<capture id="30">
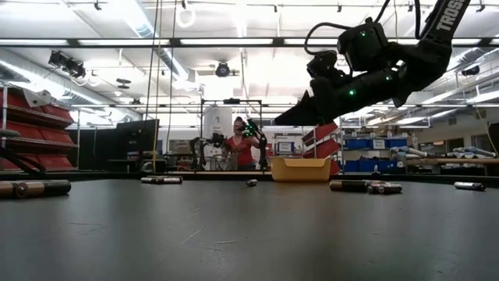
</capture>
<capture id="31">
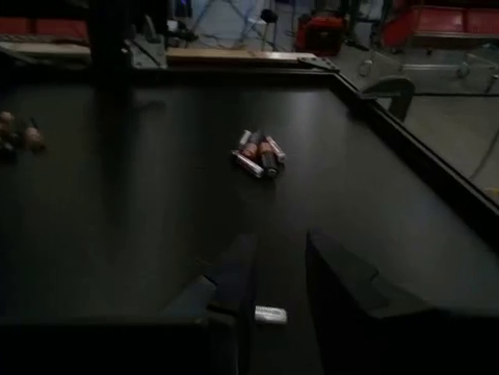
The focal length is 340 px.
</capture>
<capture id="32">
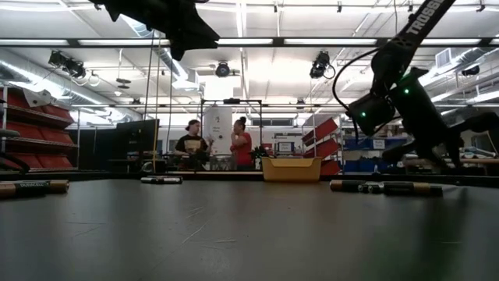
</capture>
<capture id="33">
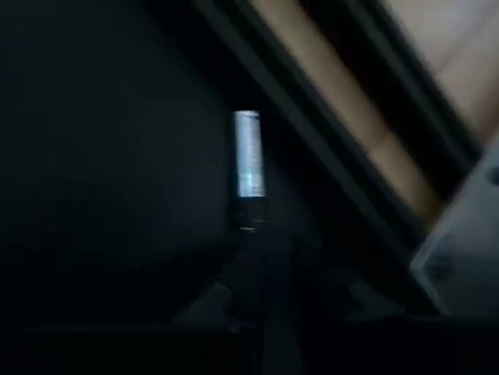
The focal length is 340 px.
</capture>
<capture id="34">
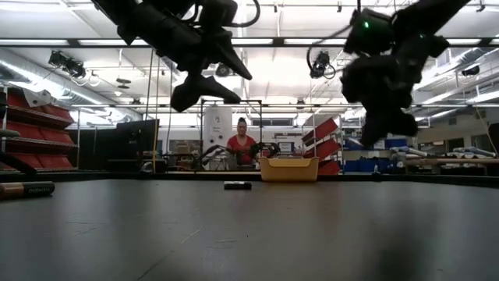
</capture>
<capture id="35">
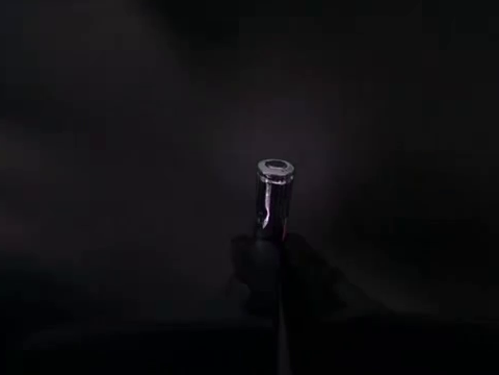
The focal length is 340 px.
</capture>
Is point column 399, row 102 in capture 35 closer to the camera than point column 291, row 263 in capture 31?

Yes.

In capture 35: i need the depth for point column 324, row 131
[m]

0.160 meters.

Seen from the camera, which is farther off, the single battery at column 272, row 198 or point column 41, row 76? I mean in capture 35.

Point column 41, row 76.

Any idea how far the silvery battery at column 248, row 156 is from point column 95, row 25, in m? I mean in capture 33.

0.075 meters.

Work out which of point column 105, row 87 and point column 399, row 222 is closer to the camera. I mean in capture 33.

Point column 105, row 87.

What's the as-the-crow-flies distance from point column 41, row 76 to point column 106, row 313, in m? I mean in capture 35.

0.171 meters.

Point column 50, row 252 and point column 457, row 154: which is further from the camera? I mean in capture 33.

Point column 457, row 154.

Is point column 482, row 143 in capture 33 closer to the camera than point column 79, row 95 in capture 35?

Yes.

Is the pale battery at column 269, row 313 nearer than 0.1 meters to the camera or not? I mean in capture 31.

No.

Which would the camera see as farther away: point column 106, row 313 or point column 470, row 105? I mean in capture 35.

Point column 106, row 313.

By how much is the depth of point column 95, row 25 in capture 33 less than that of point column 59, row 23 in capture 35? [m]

0.103 meters.

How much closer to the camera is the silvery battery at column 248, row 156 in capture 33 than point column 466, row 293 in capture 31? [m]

0.122 meters.

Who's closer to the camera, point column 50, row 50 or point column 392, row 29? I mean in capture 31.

Point column 50, row 50.

